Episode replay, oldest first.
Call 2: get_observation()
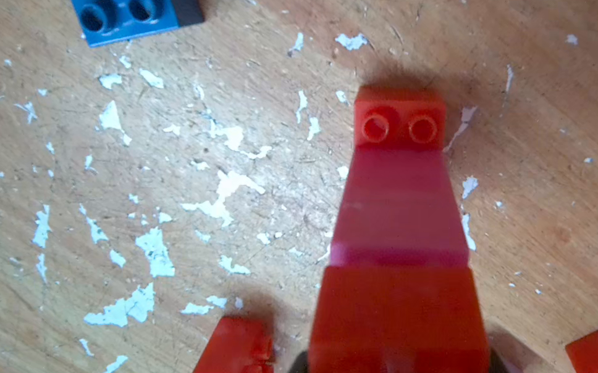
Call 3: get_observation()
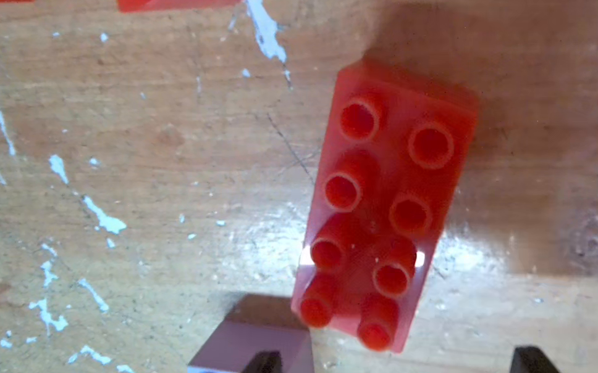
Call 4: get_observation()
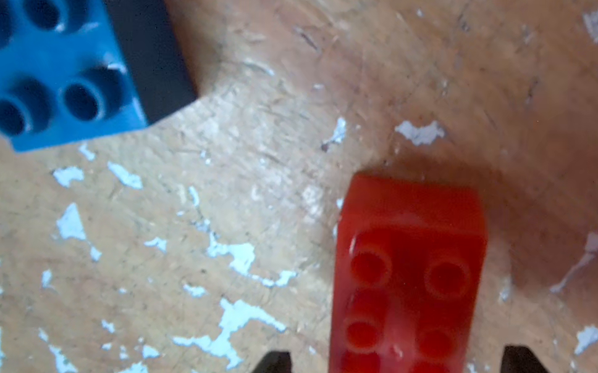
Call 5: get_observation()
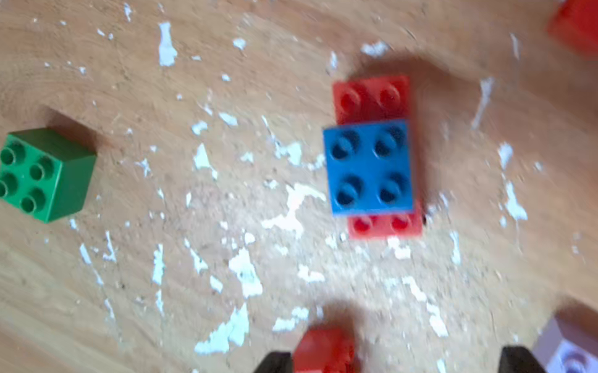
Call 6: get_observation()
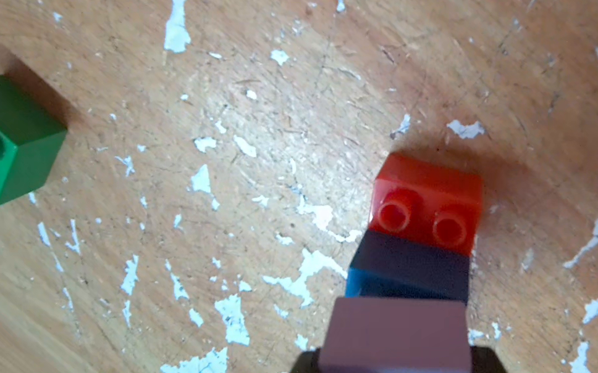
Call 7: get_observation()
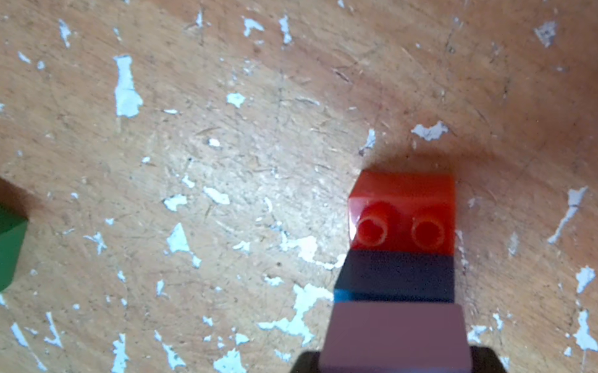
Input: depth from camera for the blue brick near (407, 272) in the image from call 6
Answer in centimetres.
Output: 11.1 cm from the camera.
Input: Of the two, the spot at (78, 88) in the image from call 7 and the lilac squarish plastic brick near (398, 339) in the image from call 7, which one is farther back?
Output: My answer is the spot at (78, 88) in the image from call 7.
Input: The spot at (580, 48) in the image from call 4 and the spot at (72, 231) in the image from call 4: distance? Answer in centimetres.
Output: Looks like 14.0 cm.
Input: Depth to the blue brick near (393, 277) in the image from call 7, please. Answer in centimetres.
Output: It's about 11.1 cm away.
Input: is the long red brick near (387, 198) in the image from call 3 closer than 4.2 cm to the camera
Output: no
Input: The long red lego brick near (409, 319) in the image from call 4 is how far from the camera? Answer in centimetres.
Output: The long red lego brick near (409, 319) in the image from call 4 sits about 8.9 cm away.
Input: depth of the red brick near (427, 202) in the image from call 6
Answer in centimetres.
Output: 11.7 cm from the camera.
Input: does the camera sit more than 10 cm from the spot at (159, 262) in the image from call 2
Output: yes
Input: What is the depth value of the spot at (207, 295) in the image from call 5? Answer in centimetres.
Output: The depth is 23.8 cm.
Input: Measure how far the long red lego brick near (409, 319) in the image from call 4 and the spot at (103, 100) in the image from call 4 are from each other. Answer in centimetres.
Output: I'd say 7.2 cm.
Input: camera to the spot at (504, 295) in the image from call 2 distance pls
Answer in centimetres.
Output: Approximately 17.8 cm.
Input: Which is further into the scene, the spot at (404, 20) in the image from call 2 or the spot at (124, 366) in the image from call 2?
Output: It would be the spot at (124, 366) in the image from call 2.
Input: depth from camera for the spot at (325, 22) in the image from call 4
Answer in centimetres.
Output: It's about 9.1 cm away.
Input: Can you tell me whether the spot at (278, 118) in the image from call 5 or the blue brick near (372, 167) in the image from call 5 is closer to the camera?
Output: The blue brick near (372, 167) in the image from call 5 is the nearer one.
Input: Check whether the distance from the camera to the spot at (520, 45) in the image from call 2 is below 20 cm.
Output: yes
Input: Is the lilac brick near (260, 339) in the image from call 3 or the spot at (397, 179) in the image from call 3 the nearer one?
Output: Closer: the spot at (397, 179) in the image from call 3
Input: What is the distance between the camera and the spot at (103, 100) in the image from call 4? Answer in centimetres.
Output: I'd estimate 8.8 cm.
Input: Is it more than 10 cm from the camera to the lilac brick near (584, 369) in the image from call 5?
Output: yes
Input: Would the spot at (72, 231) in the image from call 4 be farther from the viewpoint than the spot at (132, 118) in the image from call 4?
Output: yes
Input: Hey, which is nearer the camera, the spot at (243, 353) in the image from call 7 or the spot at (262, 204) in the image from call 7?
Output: The spot at (262, 204) in the image from call 7 is nearer the lens.
